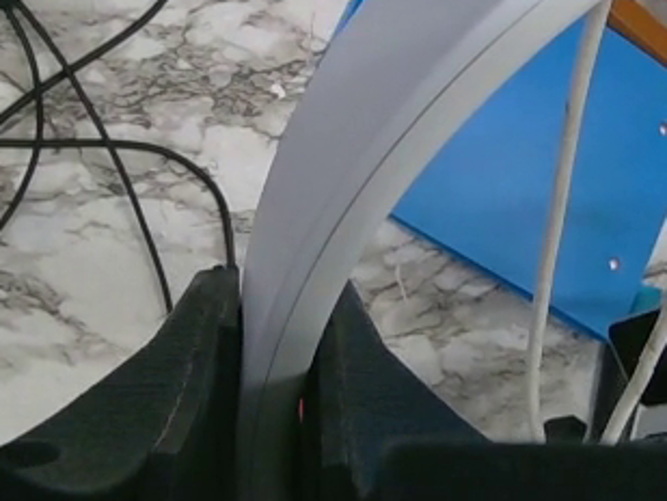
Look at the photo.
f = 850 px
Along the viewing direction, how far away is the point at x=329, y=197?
3.6 inches.
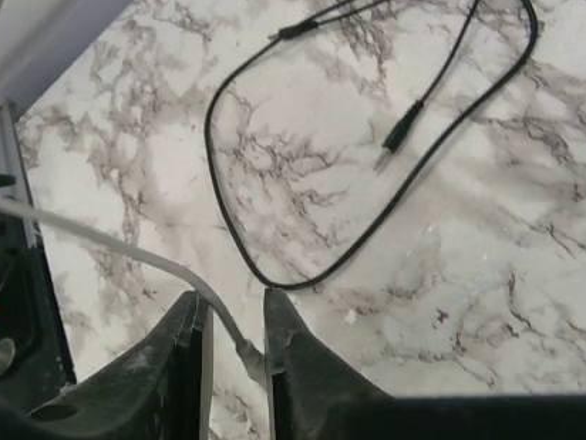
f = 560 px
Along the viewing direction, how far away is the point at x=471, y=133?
11.8 inches.
